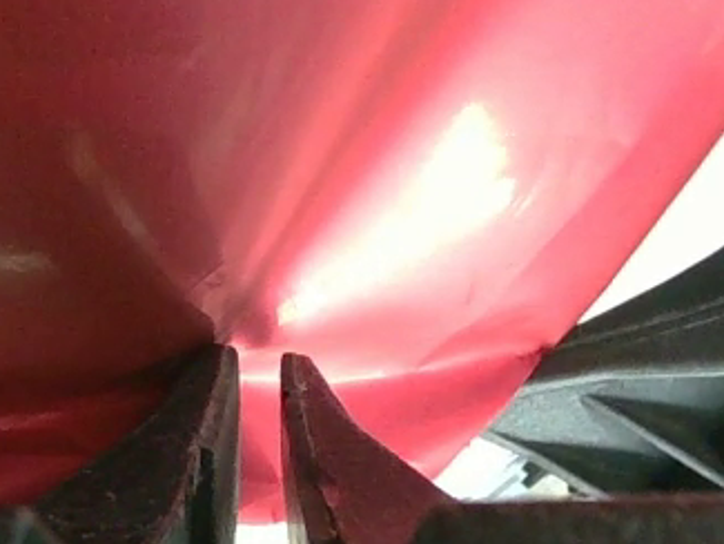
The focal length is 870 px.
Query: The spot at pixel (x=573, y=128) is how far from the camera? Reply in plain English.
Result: Looks like 18.1 cm.
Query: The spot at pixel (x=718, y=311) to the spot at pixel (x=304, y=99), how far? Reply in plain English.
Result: approx 14.8 cm
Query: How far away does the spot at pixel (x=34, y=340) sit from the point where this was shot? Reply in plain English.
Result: Roughly 11.6 cm.
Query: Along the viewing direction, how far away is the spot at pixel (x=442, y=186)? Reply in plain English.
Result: The spot at pixel (x=442, y=186) sits about 16.6 cm away.
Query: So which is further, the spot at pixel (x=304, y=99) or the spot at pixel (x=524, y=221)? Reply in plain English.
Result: The spot at pixel (x=524, y=221) is further.
